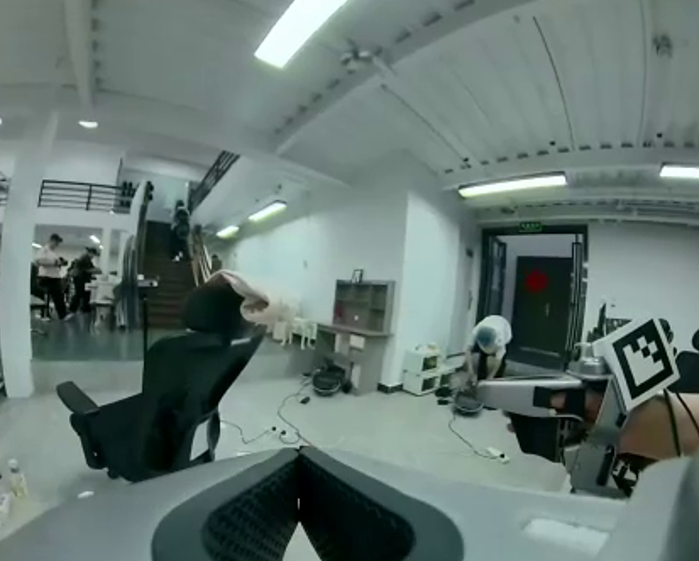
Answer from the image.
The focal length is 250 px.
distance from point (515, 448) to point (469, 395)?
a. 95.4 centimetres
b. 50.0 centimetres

a.

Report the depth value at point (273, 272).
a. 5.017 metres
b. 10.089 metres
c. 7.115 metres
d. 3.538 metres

a.

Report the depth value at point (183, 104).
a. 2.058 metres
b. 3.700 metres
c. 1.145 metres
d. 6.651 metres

a.

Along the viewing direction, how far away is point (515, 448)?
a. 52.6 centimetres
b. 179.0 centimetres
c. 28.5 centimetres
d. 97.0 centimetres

b.

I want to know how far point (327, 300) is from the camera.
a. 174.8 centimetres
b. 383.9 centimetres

b.

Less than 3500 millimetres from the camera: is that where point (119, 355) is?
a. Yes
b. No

a.

